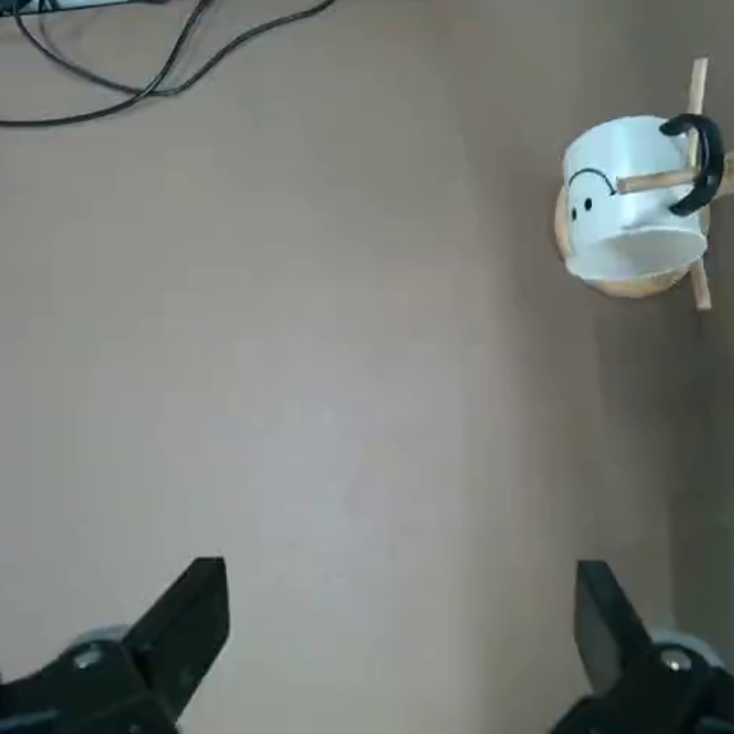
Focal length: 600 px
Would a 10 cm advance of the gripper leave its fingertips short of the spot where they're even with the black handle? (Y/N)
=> Y
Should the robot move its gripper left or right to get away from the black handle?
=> Left
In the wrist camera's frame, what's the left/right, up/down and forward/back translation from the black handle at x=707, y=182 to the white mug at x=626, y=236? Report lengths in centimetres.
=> Left by 4.1 cm / down by 2.7 cm / forward by 2.5 cm
